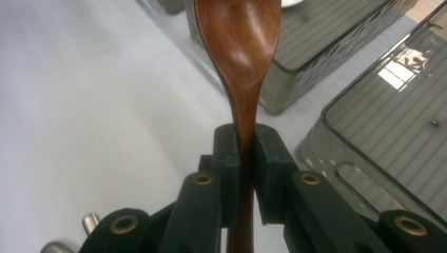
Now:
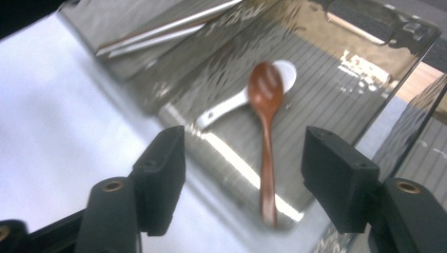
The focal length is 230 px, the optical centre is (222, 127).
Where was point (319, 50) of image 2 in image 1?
out of view
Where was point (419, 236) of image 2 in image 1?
on the gripper
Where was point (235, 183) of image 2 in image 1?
hidden
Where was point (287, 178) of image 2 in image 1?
hidden
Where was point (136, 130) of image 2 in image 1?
[158, 24]
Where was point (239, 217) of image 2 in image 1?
hidden
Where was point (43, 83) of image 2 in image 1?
out of view
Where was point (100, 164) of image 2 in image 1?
[122, 49]
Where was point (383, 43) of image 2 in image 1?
out of view
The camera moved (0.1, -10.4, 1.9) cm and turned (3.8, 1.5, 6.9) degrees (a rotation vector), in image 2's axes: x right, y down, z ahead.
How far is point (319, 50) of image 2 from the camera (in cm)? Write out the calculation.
In image 1: out of view, so can't triangulate
Depth by eye ≈ 31.8 cm
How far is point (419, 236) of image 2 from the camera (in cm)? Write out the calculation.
In image 1: it moves with the camera, so can't triangulate
Depth by eye ≈ 4.9 cm
